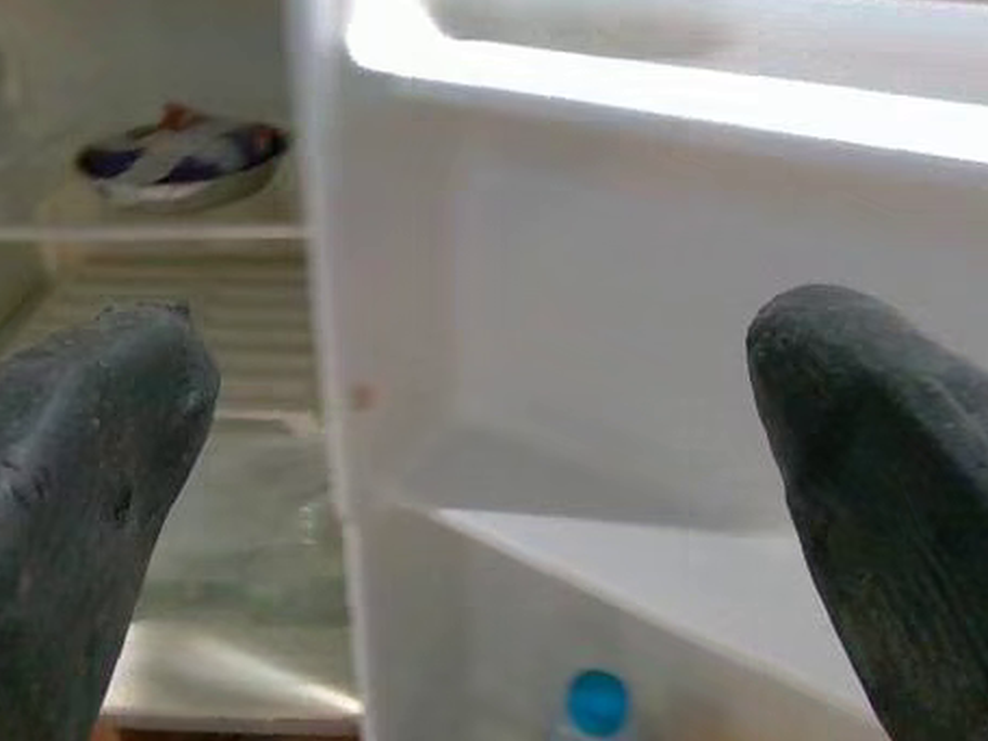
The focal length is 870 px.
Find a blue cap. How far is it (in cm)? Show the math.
Position in the image: (596, 696)
Edges: (598, 670), (598, 735)
Apparent size = 735 − 670 = 65 px
Physical size ≈ 3.1 cm
Depth = focal length × physical size / apparent size = 870 × 3.1 / 65 = 41.5 cm
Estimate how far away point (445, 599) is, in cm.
45.7
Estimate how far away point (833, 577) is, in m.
0.08
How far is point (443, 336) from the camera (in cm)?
40.1
